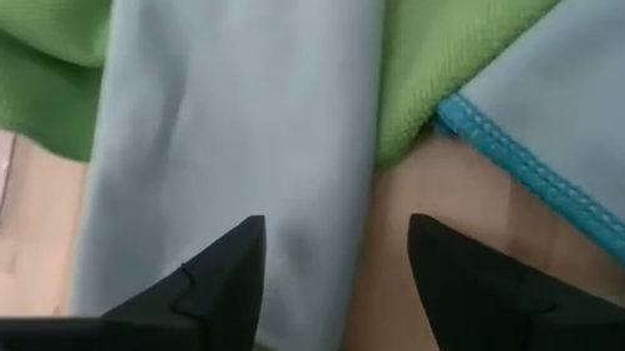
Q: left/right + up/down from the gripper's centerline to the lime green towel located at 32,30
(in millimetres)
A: Left 114 mm / up 52 mm.
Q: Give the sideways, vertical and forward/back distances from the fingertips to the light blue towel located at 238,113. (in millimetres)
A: Left 30 mm / up 28 mm / forward 25 mm.
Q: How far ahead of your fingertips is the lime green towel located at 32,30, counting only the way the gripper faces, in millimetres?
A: 65 mm.
